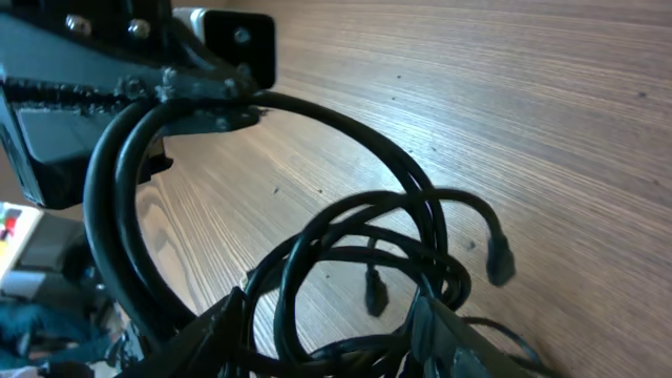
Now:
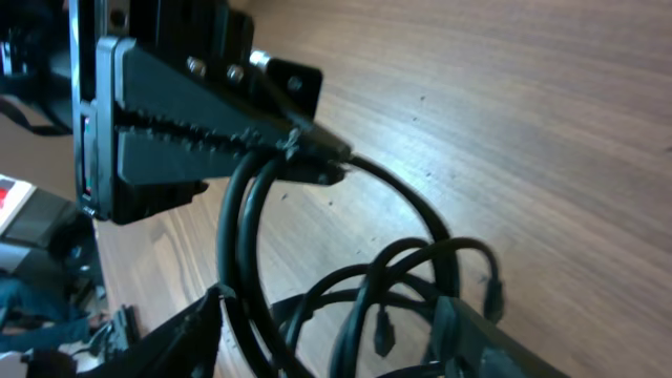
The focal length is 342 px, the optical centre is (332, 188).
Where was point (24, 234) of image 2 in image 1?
[38, 260]
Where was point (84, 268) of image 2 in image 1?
[100, 286]
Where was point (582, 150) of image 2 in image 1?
[555, 107]
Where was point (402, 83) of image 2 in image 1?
[378, 64]
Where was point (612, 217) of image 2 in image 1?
[589, 169]
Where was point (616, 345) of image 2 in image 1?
[601, 292]
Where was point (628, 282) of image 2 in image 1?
[608, 230]
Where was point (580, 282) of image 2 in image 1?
[563, 236]
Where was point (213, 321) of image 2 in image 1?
on the gripper
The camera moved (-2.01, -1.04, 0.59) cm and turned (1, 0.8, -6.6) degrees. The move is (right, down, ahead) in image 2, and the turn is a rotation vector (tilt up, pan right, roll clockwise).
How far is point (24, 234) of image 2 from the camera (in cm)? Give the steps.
Same point in image 1: (38, 260)
Lens distortion: small
Without the rotation = (38, 260) rotated by (-1, -0.8, 6.6) degrees = (22, 232)
Parallax in x = 22 - 24 = -2 px, too small to triangulate
Depth by eye: about 195.6 cm
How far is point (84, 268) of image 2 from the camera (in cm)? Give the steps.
Same point in image 1: (100, 286)
Lens distortion: small
Without the rotation = (100, 286) rotated by (-1, -0.8, 6.6) degrees = (82, 265)
Parallax in y = 265 - 268 = -3 px, too small to triangulate
Depth by eye: about 197.5 cm
